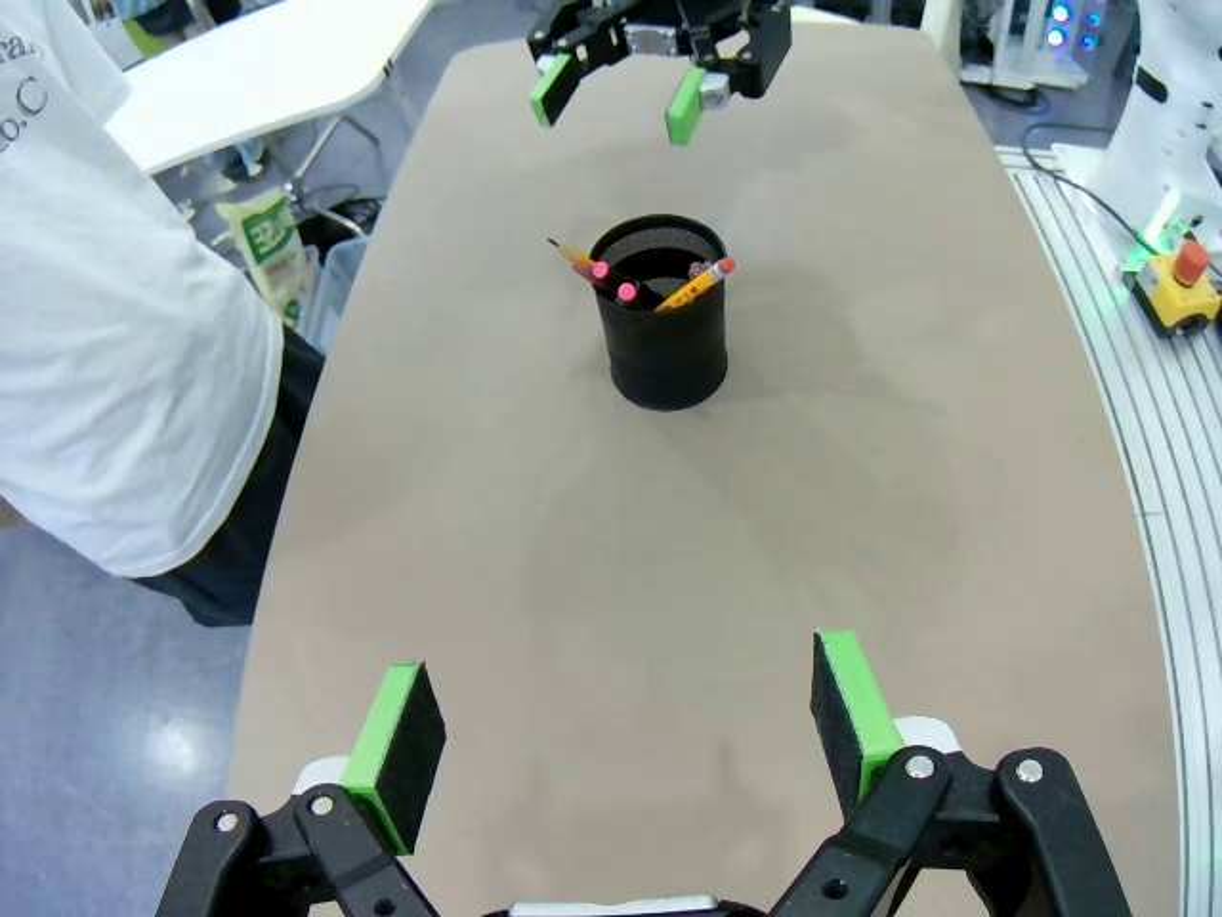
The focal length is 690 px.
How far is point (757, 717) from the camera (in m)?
0.36
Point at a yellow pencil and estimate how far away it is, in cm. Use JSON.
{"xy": [715, 276], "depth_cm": 36.6}
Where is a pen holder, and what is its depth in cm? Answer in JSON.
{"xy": [669, 354], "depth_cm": 41.6}
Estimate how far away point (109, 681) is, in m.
1.45
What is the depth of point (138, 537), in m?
0.56
